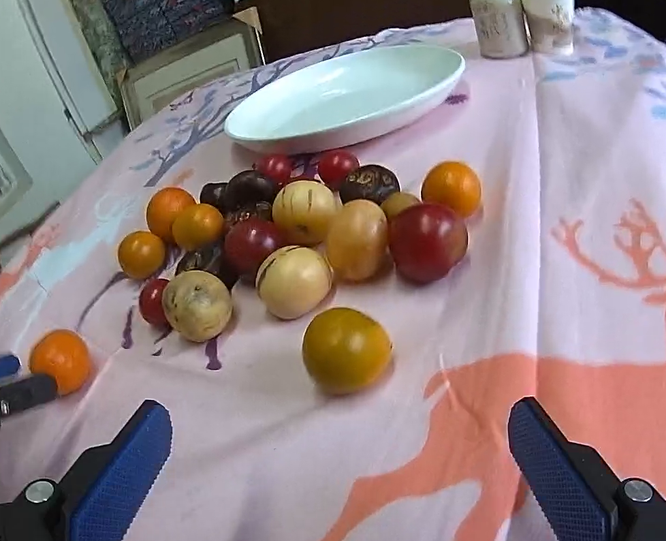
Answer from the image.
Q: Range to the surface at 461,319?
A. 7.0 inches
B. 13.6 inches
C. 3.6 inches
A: A
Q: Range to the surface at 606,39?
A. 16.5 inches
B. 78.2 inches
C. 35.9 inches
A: A
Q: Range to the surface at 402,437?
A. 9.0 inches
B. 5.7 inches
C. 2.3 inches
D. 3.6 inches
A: B
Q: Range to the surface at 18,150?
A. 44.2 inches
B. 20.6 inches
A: A
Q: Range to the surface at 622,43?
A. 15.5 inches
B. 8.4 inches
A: A
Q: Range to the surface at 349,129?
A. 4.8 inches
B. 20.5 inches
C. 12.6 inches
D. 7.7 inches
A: C
